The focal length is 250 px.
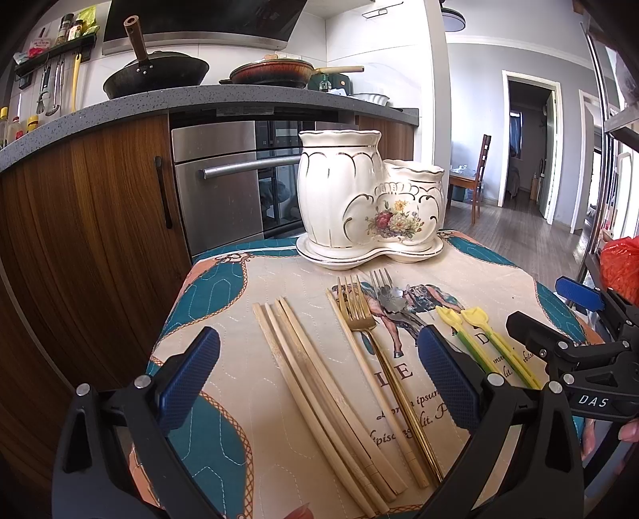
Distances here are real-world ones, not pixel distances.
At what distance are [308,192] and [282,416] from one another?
7.70 inches

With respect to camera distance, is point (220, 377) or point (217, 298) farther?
point (217, 298)

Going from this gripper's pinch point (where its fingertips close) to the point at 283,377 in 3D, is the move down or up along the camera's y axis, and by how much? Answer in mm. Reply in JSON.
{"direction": "down", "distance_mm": 44}

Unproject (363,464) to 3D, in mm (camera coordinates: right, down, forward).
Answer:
(25, 108, 96)

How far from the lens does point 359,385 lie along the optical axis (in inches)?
5.77

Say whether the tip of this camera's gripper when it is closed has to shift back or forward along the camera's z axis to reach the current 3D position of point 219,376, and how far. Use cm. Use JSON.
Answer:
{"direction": "forward", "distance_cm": 2.0}

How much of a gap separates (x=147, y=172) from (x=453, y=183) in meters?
2.487

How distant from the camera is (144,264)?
0.432 metres

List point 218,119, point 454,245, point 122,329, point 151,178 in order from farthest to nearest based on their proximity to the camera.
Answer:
point 218,119 > point 122,329 > point 151,178 > point 454,245

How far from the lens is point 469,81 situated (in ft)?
7.386

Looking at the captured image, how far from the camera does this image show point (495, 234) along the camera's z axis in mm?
1794

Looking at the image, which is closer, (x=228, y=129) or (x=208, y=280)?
(x=208, y=280)

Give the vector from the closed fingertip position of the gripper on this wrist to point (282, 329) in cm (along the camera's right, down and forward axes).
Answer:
(-2.8, 2.1, 6.8)

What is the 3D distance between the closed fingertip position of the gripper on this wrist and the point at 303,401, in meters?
0.053

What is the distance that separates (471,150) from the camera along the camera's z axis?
9.059 ft

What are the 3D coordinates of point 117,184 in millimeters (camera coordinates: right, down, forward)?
(-383, -149, 339)

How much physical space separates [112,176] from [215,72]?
0.836 metres

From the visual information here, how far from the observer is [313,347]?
18.0 centimetres

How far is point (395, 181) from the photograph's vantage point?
24.0 centimetres

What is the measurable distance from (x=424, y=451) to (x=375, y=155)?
248 mm

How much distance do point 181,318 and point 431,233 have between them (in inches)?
10.94

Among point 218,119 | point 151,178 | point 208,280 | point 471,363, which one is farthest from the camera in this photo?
point 218,119

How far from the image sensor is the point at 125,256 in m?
0.395

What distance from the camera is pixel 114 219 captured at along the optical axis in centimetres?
35.6

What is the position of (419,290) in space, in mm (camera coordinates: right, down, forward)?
(108, 30, 240)

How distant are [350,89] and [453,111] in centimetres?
268.1

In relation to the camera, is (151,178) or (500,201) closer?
(151,178)
